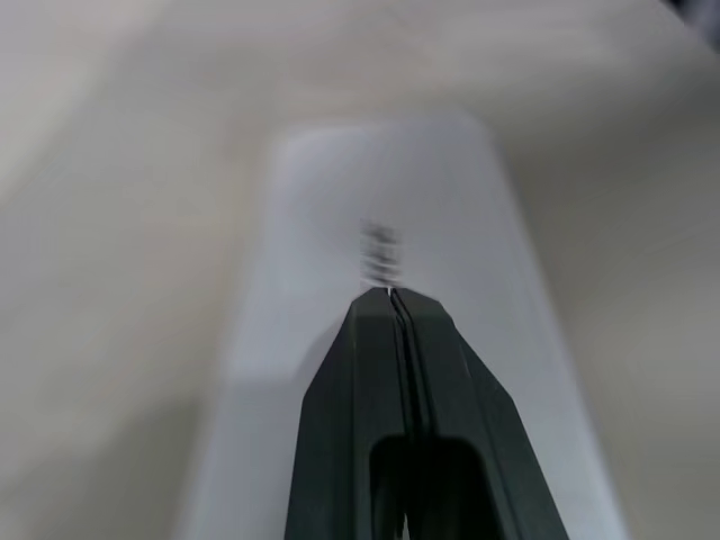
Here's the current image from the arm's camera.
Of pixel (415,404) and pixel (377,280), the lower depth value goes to pixel (415,404).
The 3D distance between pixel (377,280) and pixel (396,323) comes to 39 millimeters.
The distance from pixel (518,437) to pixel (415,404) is 14 millimeters.
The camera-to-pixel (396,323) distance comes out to 74 millimeters.
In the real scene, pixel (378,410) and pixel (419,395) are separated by 6 millimeters, point to point.
